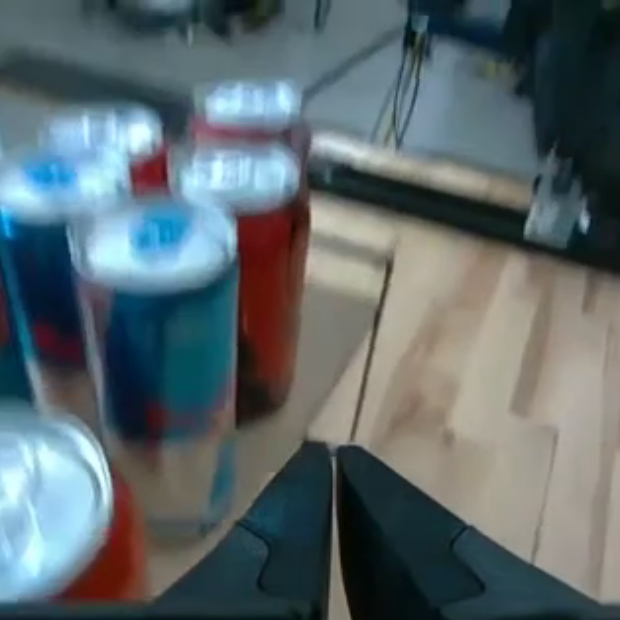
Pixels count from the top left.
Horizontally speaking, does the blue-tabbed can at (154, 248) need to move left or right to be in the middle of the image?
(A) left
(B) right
B
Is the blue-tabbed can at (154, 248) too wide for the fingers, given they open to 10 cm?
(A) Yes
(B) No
B
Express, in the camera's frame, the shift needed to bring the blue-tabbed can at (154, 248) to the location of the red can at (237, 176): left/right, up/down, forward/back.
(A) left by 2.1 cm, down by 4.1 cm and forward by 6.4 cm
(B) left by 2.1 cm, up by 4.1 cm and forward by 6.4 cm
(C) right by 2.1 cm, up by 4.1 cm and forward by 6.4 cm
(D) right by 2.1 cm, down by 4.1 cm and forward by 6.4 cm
C
